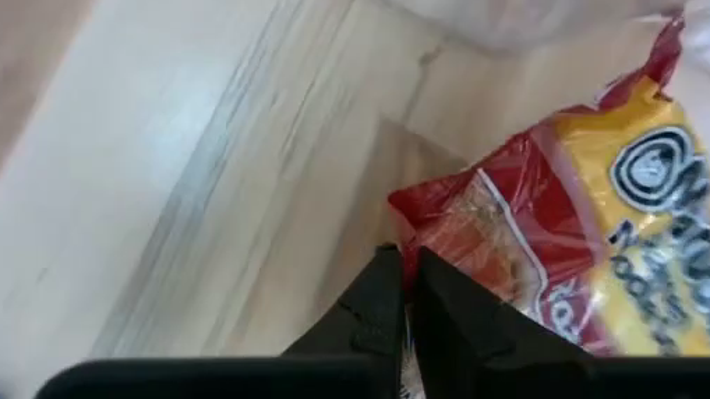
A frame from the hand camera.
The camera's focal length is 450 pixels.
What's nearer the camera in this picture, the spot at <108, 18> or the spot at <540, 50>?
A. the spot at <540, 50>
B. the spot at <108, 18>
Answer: B
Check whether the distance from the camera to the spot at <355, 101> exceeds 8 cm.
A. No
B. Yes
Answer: B
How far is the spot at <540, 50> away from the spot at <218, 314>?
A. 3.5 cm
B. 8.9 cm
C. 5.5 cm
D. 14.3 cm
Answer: D
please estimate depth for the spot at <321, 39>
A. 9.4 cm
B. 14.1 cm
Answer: B
